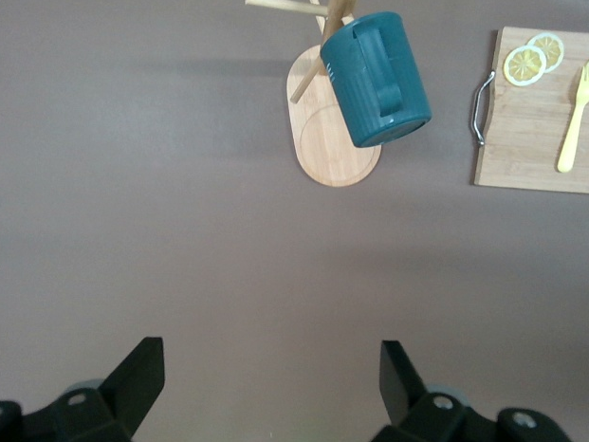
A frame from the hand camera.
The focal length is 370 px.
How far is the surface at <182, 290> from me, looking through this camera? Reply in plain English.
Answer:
Along the camera's viewing axis, the surface at <182, 290> is 63.8 cm out.
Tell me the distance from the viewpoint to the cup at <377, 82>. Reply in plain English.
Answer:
The distance between the lens and the cup at <377, 82> is 30.4 cm.
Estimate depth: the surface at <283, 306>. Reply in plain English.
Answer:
The surface at <283, 306> appears at a camera distance of 64.1 cm.
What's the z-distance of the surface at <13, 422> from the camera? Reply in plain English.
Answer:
The distance from the camera to the surface at <13, 422> is 9.8 cm.
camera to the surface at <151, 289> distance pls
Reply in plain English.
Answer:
The surface at <151, 289> appears at a camera distance of 63.8 cm.
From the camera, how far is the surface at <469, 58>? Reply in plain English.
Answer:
The surface at <469, 58> has a depth from the camera of 57.0 cm.
